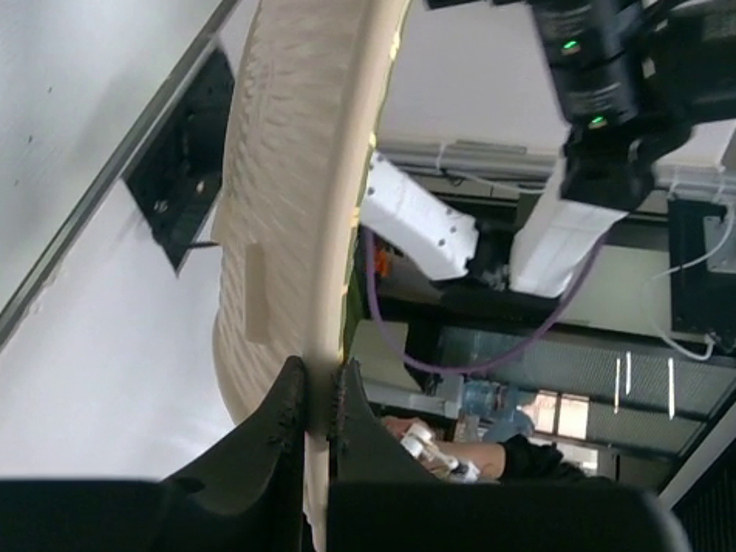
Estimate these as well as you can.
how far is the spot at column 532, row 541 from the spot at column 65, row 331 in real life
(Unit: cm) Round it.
48 cm
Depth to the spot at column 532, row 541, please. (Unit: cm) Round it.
3 cm
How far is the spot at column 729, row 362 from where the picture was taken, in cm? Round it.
441 cm
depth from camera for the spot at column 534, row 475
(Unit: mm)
1041 mm
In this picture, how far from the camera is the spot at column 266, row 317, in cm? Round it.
17 cm
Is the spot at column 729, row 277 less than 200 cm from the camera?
Yep
